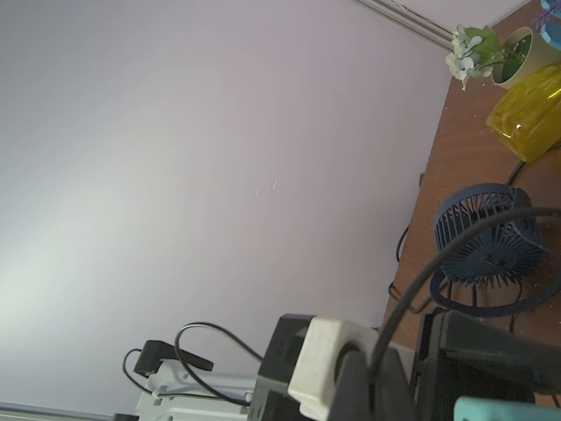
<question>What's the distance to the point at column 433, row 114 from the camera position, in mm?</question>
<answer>774 mm</answer>
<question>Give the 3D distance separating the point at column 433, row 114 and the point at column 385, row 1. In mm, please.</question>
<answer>286 mm</answer>
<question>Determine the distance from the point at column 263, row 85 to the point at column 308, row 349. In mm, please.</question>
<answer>677 mm</answer>
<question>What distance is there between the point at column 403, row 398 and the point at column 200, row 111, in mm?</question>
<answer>752 mm</answer>
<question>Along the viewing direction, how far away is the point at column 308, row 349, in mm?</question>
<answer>169 mm</answer>
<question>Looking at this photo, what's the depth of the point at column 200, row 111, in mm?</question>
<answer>760 mm</answer>
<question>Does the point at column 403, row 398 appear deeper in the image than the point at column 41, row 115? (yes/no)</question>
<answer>no</answer>
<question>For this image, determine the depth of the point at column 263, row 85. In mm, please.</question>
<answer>760 mm</answer>
